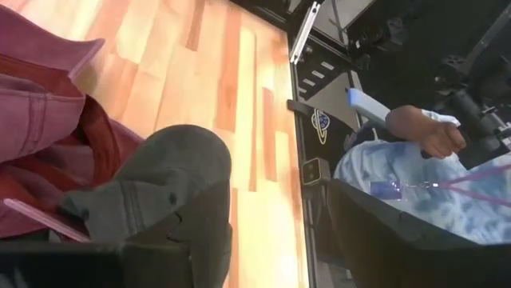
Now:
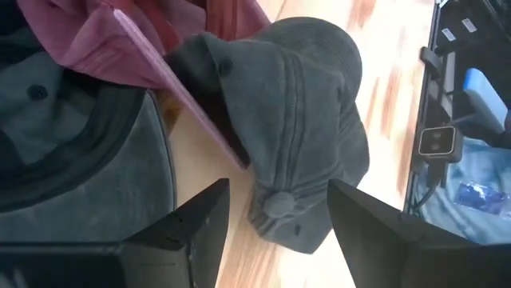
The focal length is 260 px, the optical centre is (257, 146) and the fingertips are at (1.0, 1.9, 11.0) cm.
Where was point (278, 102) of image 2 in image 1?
[123, 225]
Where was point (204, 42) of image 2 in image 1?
[75, 202]
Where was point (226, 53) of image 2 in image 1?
[84, 206]
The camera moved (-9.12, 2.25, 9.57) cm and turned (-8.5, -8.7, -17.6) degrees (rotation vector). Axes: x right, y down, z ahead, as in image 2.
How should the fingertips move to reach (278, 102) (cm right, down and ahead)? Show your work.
In image 1: (123, 225)
Lens distortion: small
Without the rotation = (123, 225) rotated by (8.5, 8.7, 17.6) degrees = (161, 147)
Parallax in x = 161 - 278 = -117 px
Pixels from centre = 161 - 257 = -96 px
Depth = (focal length * move right - pixels from centre * move ahead) / parallax = (260 * (-9.12) - (-96) * 9.57) / (-117) = (-2371.2 - (-918.72)) / (-117) = -1452.48 / (-117) = 12.4 cm
Right of the camera = (x - centre x) * depth / focal length = (278 - 257) * 12.4 / 260 = 1.0 cm
Down from the camera = (y - centre y) * depth / focal length = (102 - 146) * 12.4 / 260 = -2.1 cm
From the fingertips = (right, down, depth) - fingertips = (1.0, -2.1, 12.4) - (1.0, 1.9, 11.0) = (0.0, -4.0, 1.4) cm
Between the fingers? no
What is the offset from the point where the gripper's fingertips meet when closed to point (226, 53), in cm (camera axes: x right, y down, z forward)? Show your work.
In image 1: (84, 206)
Lens distortion: small
Without the rotation = (84, 206) rotated by (8.5, 8.7, 17.6) degrees = (134, 120)
Parallax in x = 134 - 226 = -92 px
Pixels from centre = 134 - 257 = -123 px
Depth = (focal length * move right - pixels from centre * move ahead) / parallax = (260 * (-9.12) - (-123) * 9.57) / (-92) = (-2371.2 - (-1177.11)) / (-92) = -1194.09 / (-92) = 13.0 cm
Right of the camera = (x - centre x) * depth / focal length = (226 - 257) * 13.0 / 260 = -1.6 cm
Down from the camera = (y - centre y) * depth / focal length = (53 - 146) * 13.0 / 260 = -4.7 cm
From the fingertips = (right, down, depth) - fingertips = (-1.6, -4.7, 13.0) - (1.0, 1.9, 11.0) = (-2.6, -6.6, 2.0) cm
Between the fingers? no
